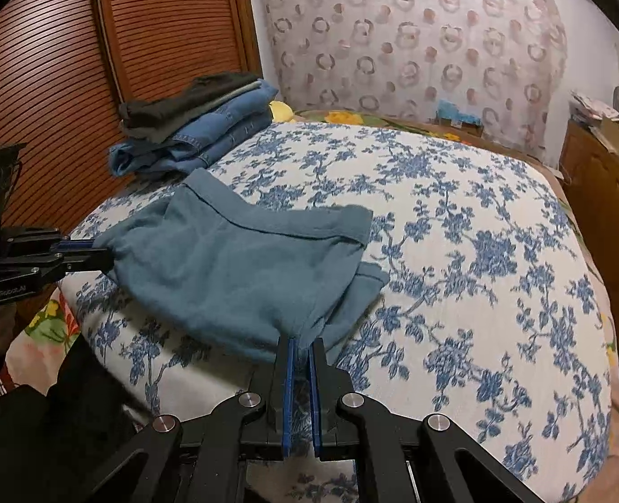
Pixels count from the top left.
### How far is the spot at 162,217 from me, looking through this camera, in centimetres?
23.1

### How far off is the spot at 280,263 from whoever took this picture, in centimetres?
19.8

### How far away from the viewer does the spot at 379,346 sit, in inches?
6.6

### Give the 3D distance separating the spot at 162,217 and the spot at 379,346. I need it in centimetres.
20.9

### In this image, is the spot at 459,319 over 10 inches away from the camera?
no

